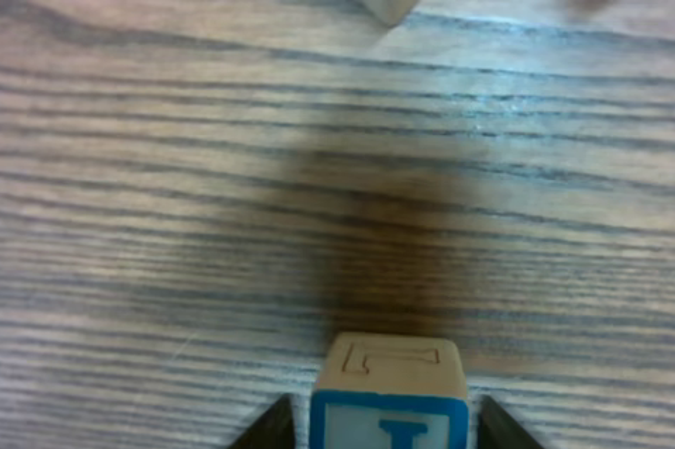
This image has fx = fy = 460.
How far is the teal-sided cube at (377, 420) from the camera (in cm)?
8.5
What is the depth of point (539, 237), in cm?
10.7
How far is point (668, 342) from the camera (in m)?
0.109
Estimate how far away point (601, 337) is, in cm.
11.0
